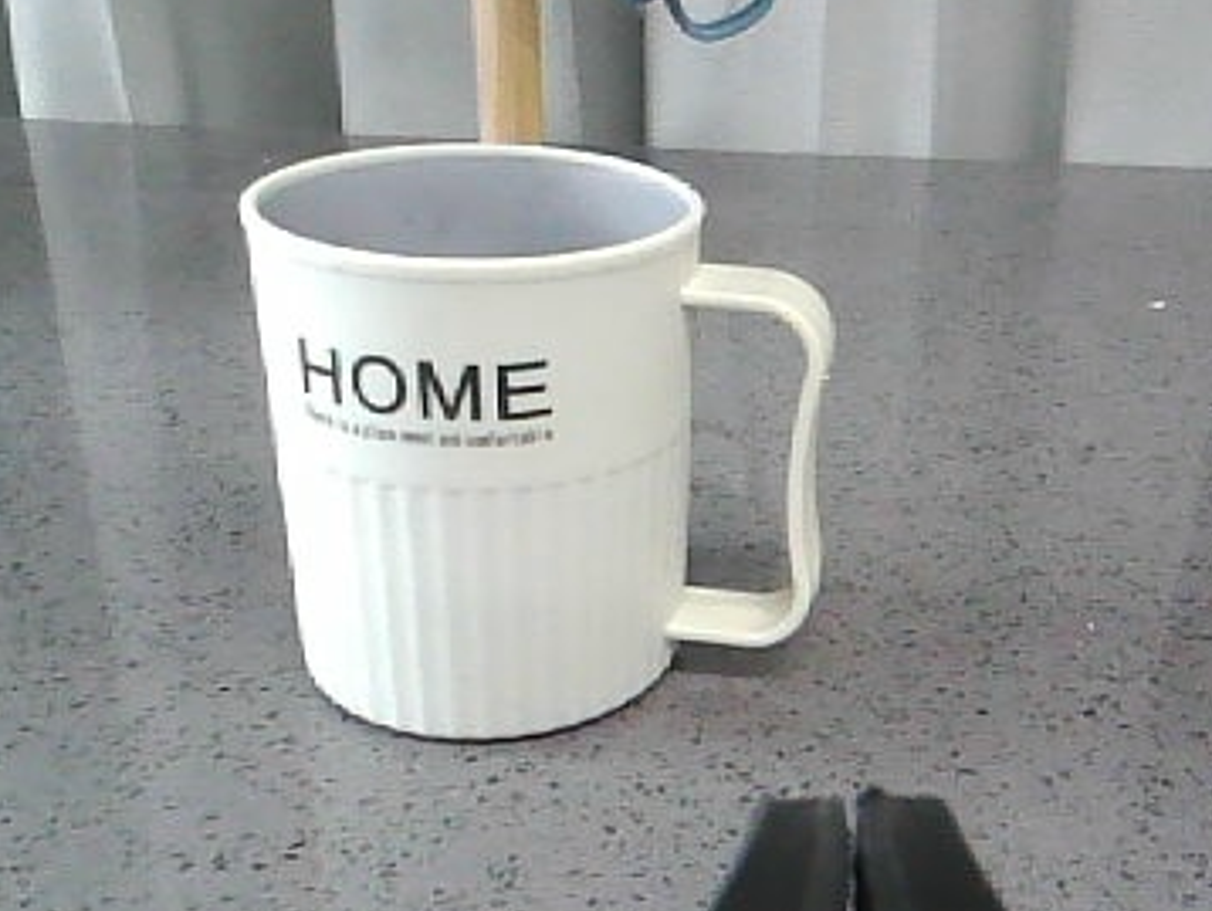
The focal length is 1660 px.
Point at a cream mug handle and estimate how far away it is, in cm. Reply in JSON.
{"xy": [709, 614], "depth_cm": 34.2}
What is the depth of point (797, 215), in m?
0.655
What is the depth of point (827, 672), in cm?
35.2
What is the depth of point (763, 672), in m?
0.350
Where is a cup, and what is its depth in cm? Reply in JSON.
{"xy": [468, 303], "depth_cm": 27.7}
